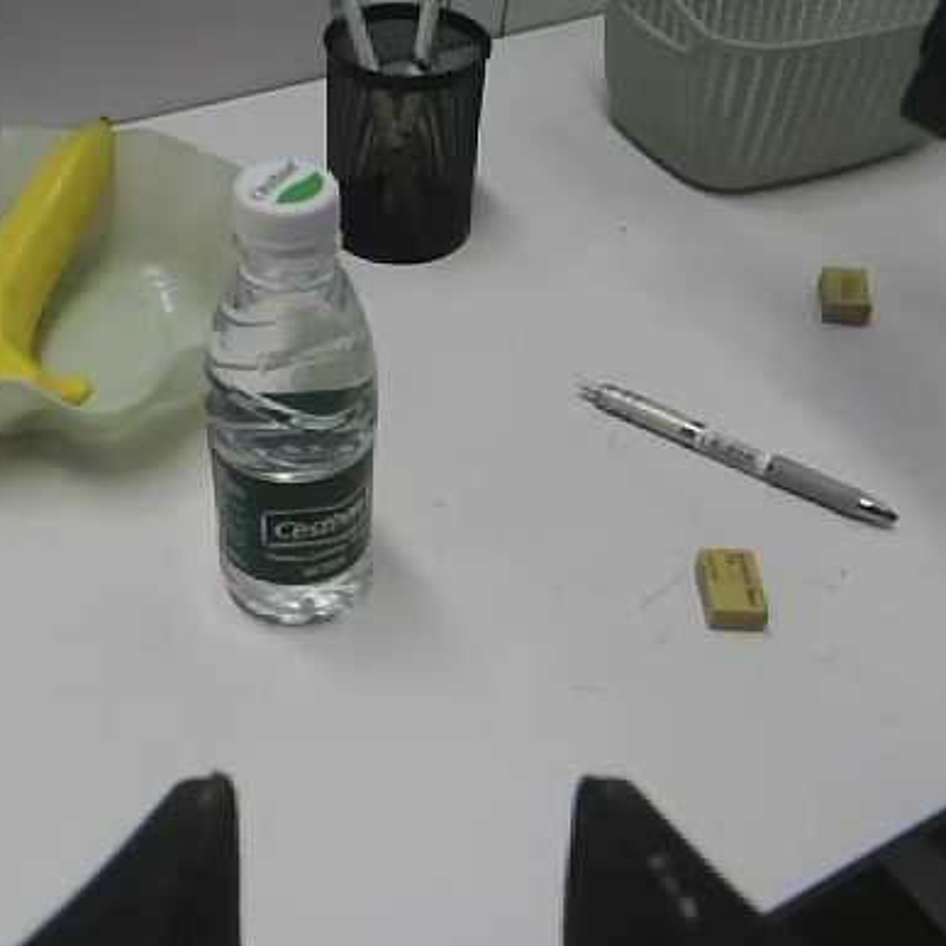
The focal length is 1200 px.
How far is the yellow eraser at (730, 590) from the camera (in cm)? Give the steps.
Physical size ≈ 2.4 cm
Endpoints: (700, 590), (764, 590)
Size in pixels = 764 - 700 = 64 px
Distance = focal length * physical size / size in pixels = 1200 * 2.4 / 64 = 45.0 cm
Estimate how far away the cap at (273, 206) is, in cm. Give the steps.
Physical size ≈ 3.0 cm
Endpoints: (235, 206), (337, 206)
Size in pixels = 337 - 235 = 102 px
Distance = focal length * physical size / size in pixels = 1200 * 3.0 / 102 = 35.3 cm
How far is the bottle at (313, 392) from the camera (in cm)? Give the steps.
Physical size ≈ 5.4 cm
Endpoints: (208, 392), (374, 392)
Size in pixels = 374 - 208 = 166 px
Distance = focal length * physical size / size in pixels = 1200 * 5.4 / 166 = 39.0 cm
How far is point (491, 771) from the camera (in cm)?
41.6
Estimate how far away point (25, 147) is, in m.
0.597
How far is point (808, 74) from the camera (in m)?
0.620
